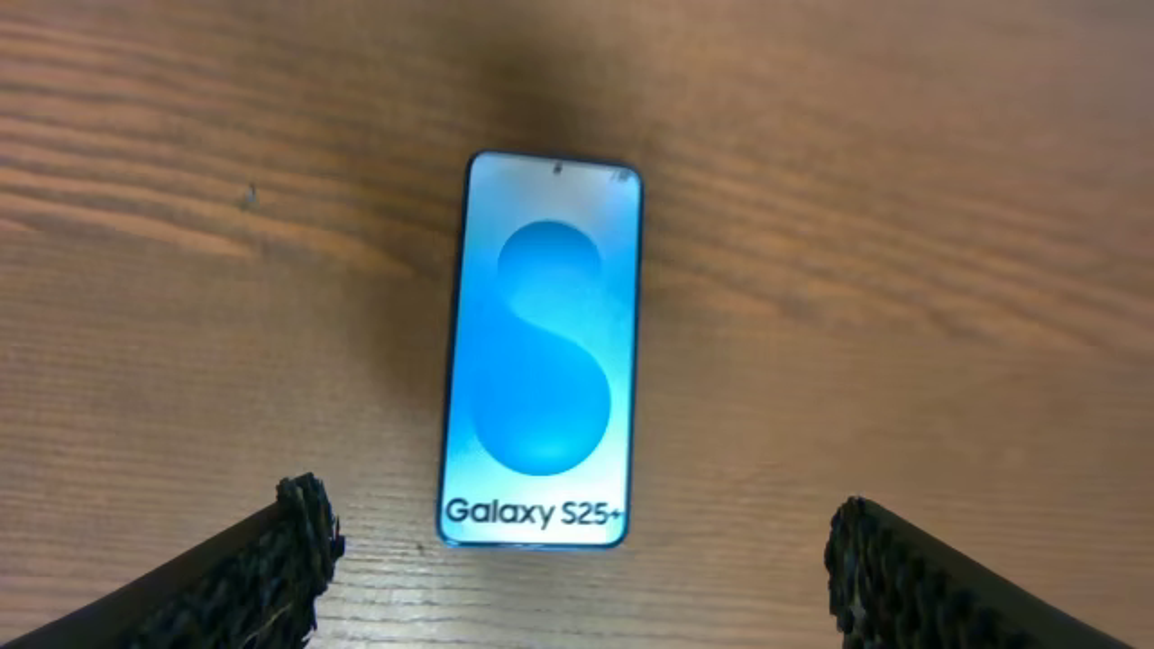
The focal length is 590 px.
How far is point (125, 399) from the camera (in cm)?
21.2
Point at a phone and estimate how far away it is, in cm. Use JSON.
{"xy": [543, 339], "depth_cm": 23.4}
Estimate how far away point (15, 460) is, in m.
0.203
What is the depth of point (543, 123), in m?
0.257
